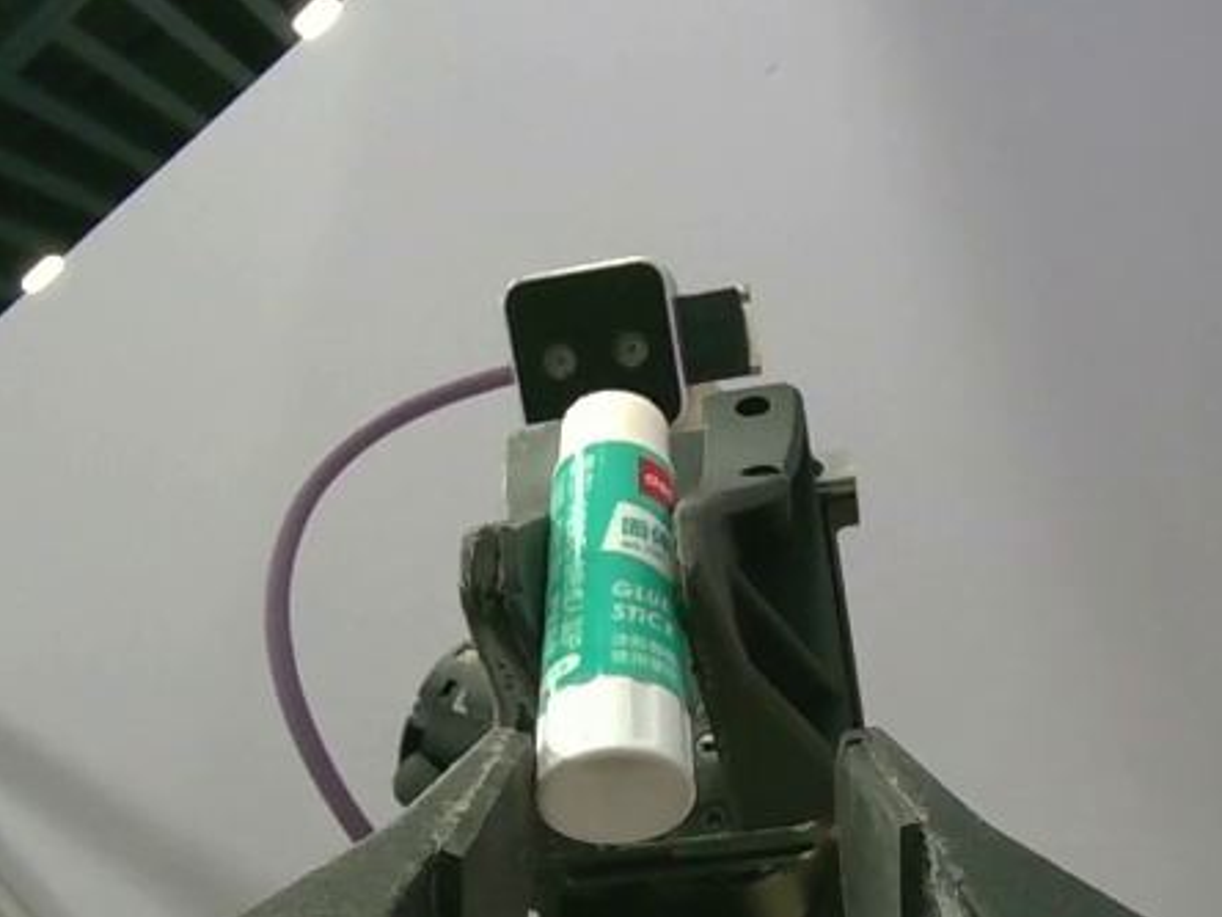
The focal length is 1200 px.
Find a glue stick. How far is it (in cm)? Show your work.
Position in the image: (615, 676)
Opposite edges: (546, 616), (678, 616)
Size in pixels = 678 - 546 = 132 px
Real size: about 1.7 cm
Depth = focal length * real size / size in pixels = 1200 * 1.7 / 132 = 15.5 cm
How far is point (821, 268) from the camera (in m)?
0.74
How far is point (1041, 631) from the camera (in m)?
0.76
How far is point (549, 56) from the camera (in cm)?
74.2
